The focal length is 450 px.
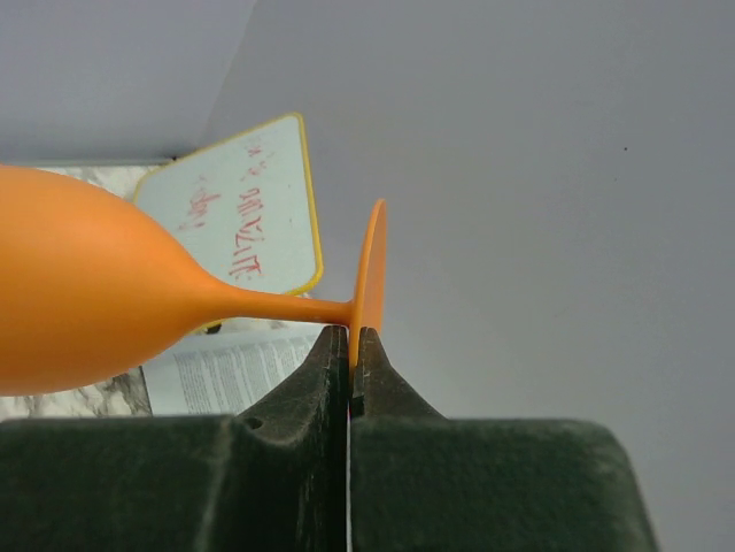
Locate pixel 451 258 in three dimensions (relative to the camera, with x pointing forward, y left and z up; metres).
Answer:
(0.607, -0.109, 0.028)

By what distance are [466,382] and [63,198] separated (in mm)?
582

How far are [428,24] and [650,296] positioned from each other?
1.337 feet

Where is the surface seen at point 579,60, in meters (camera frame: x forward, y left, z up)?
(0.459, -0.215, 0.225)

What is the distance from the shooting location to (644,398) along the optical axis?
1.645 ft

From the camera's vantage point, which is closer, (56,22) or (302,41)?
(56,22)

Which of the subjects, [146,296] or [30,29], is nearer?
[146,296]

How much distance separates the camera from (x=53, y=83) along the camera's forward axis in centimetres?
61.6

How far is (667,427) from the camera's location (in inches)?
19.48

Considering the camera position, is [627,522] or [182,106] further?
[182,106]

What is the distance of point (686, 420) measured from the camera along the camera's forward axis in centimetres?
48.2

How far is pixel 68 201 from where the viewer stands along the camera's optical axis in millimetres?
131

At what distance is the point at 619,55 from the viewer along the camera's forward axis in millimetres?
437

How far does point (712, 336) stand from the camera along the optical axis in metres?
0.449

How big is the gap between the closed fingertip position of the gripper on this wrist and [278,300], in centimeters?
2.7

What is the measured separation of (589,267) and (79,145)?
0.773m

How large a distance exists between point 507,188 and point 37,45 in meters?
0.617

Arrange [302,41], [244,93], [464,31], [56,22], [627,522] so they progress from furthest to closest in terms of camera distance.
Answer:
[244,93] → [302,41] → [56,22] → [464,31] → [627,522]

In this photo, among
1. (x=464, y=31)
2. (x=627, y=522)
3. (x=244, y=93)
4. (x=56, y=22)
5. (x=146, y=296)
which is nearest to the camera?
(x=627, y=522)

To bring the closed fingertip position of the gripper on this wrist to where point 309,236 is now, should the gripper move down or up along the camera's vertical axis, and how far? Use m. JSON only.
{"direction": "up", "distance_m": 0.067}

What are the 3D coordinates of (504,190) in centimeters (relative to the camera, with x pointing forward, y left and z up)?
(54.1, -16.1, 10.7)

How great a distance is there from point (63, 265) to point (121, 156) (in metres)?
0.783

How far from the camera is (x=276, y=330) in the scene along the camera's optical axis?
693 millimetres

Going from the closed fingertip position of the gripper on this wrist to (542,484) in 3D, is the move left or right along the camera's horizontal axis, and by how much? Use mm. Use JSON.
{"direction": "right", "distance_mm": 17}

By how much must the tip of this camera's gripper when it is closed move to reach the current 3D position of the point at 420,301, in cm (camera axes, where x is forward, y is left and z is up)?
(50.5, -7.8, -1.3)

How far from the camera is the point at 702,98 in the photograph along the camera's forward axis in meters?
0.406

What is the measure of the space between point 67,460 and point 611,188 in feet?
1.729
